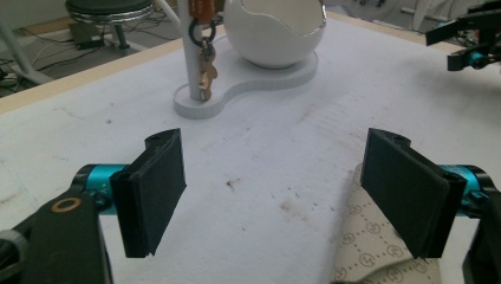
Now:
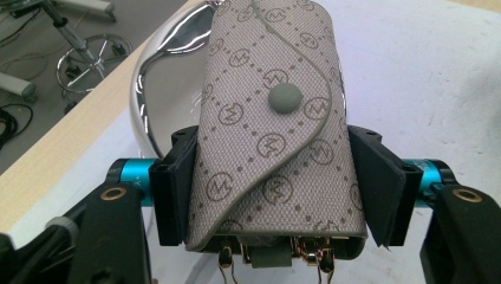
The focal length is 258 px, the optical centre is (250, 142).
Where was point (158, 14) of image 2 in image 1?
hidden
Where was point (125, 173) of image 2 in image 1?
on the gripper
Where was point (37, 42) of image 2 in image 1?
[89, 67]
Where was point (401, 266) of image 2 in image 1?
[349, 112]
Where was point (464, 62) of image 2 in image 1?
[399, 58]
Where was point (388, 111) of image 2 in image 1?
[352, 66]
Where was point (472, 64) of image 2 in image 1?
[403, 59]
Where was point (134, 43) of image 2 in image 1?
hidden
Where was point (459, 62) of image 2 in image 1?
[396, 58]
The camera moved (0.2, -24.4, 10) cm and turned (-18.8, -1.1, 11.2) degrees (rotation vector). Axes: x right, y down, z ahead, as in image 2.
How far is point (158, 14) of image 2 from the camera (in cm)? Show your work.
Same point in image 1: hidden, so can't triangulate
Depth ≈ 132.9 cm
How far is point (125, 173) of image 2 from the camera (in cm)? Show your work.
Same point in image 1: it moves with the camera, so can't triangulate
Depth ≈ 8.2 cm
